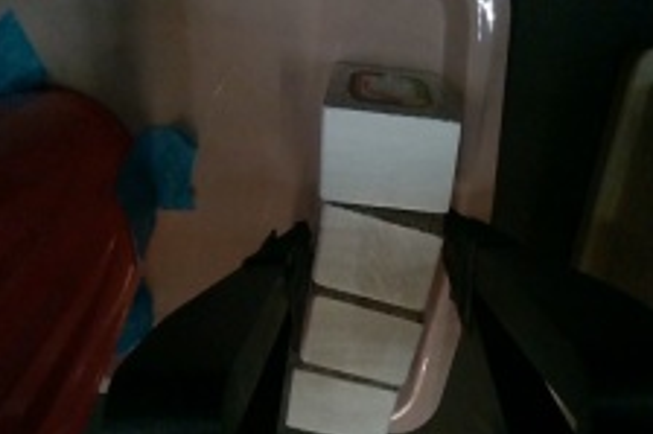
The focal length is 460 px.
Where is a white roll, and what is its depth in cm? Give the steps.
Location: (389, 155)
Edge pixels: (325, 132), (455, 143)
Size in the image = √((455 - 325)² + (143 - 132)²) = 130 px
Physical size ≈ 3.5 cm
Distance from the camera = focal length × physical size / size in the image = 460 × 3.5 / 130 = 12.4 cm
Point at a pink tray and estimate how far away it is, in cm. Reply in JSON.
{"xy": [479, 16], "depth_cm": 14.3}
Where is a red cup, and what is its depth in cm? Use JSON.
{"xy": [36, 278], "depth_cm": 10.4}
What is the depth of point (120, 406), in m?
0.070
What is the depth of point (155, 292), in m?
0.187
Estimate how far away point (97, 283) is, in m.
0.125
